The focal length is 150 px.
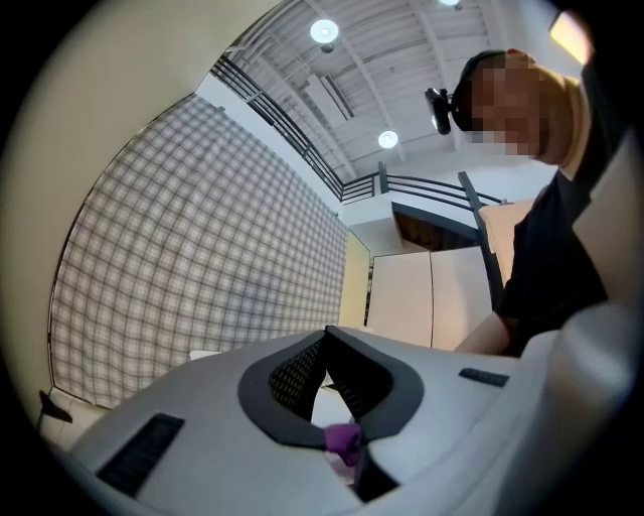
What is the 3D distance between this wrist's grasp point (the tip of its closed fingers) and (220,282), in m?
0.77

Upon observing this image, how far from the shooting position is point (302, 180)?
123.8 cm

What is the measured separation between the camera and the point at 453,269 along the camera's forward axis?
67.15 inches

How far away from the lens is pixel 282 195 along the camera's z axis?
41.04 inches

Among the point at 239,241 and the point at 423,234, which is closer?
the point at 239,241

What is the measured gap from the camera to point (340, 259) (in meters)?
1.64

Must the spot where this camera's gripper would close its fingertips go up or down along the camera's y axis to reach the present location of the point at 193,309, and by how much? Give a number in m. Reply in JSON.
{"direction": "down", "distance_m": 0.190}

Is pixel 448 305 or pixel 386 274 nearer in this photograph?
pixel 448 305

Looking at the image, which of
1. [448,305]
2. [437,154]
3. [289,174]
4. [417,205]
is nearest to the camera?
[289,174]

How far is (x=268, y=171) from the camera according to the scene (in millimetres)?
954

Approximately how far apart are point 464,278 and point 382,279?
1.16 metres

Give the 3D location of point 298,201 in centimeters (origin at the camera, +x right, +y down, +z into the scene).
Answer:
(-20.2, -44.8, 117.5)

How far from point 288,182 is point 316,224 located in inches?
16.99

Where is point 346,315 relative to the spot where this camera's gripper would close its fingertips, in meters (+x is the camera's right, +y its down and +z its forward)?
(0.254, 0.619, 1.528)

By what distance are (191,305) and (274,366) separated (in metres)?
0.76

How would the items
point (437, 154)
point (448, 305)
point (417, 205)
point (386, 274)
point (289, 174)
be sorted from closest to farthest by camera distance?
point (289, 174) → point (448, 305) → point (386, 274) → point (417, 205) → point (437, 154)

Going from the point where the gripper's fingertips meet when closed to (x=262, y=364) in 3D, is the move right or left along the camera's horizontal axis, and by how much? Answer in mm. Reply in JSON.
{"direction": "left", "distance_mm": 38}

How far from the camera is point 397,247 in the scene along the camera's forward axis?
10.938 ft

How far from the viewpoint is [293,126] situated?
2379 millimetres

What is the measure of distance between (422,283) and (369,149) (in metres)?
4.44

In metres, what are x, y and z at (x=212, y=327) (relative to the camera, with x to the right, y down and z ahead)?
(-0.534, 0.341, 0.600)

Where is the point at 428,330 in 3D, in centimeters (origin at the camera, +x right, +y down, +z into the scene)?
(131.6, 92.6, 158.0)

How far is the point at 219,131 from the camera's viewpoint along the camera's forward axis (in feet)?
2.21

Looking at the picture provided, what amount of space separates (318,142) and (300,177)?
3980 mm

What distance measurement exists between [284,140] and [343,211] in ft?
6.02

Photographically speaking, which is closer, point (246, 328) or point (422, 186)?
point (246, 328)

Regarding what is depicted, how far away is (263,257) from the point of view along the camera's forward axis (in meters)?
0.88
